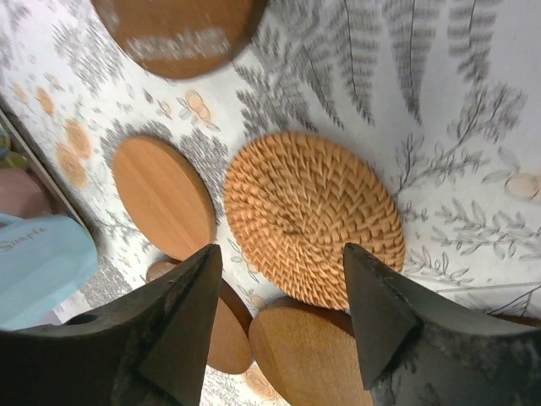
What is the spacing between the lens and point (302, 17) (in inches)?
5.37

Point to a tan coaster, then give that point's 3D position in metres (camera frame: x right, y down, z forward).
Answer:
(163, 195), at (-0.067, -0.004, 0.234)

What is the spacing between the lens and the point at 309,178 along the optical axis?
16.2 cm

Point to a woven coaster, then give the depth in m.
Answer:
(314,216), 0.171 m

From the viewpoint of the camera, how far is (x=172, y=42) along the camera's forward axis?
0.164m

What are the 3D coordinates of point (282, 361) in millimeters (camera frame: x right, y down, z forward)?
(8, 104, 237)

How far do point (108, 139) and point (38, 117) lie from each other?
94 millimetres

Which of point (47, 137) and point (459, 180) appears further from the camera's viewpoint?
point (47, 137)

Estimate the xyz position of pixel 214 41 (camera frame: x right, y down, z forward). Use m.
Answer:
(-0.023, -0.066, 0.150)

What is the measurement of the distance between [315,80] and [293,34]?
0.063 feet

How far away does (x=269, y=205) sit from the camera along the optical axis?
0.609ft

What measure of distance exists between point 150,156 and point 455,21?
0.570 ft

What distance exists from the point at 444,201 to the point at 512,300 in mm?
48

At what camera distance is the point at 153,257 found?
30.0 centimetres

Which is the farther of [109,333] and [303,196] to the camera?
[303,196]

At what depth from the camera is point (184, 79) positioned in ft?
0.615

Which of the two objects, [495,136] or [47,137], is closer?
[495,136]

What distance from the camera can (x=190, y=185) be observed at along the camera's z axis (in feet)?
0.699

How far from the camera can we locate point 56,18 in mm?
226
